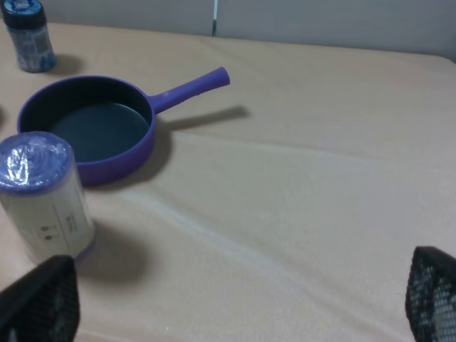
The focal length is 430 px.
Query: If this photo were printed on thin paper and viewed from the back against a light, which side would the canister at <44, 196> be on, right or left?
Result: right
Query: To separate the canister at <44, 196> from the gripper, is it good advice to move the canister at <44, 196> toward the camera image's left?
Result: yes
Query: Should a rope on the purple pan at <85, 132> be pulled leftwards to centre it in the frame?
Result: no
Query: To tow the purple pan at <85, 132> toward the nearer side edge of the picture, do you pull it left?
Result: yes
